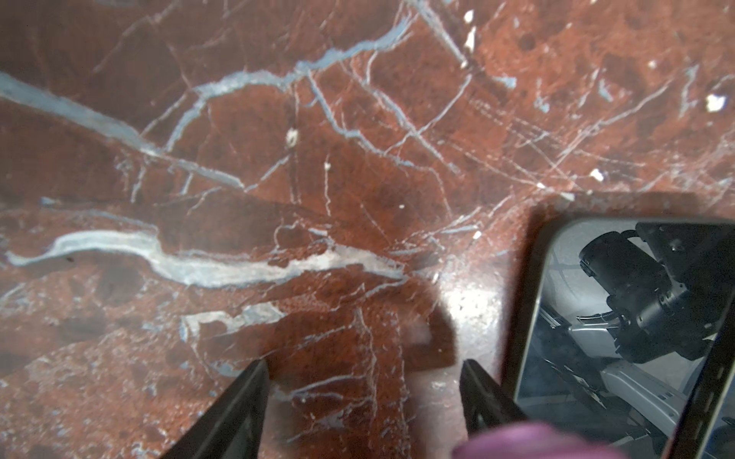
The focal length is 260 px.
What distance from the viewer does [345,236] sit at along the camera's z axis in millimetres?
87

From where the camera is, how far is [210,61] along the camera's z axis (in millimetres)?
73

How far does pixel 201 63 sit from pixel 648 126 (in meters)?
0.141

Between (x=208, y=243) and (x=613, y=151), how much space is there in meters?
0.138

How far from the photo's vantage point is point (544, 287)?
3.46 inches

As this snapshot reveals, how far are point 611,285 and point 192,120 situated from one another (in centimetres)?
14.6

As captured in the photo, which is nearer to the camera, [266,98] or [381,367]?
[266,98]

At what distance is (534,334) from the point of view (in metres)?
0.093

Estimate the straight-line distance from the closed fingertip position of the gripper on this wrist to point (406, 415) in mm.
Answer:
31

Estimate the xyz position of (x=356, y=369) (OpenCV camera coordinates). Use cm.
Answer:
(-0.4, 5.1, 10.0)

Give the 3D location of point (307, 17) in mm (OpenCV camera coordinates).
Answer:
(-16, -55, 72)

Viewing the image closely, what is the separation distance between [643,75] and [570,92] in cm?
2.4

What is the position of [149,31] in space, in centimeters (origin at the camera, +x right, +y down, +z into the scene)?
(-5.9, -5.0, 7.0)

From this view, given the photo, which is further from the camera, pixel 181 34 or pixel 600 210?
pixel 600 210

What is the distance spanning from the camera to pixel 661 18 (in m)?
0.078

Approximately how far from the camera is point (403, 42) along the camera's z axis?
7.5 centimetres

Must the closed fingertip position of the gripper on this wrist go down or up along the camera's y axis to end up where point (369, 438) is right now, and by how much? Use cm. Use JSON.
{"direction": "down", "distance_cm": 3.2}

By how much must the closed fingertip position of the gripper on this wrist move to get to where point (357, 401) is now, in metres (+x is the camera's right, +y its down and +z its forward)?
(-0.003, 0.014, 0.010)

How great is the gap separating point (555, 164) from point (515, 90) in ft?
0.089

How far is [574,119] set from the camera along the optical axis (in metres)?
0.083

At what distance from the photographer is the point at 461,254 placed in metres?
0.092

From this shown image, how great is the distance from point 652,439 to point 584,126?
0.129 m

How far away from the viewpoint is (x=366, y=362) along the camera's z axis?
0.100 meters

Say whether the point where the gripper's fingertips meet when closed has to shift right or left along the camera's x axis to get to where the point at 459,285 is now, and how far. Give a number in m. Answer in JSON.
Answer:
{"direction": "right", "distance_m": 0.035}
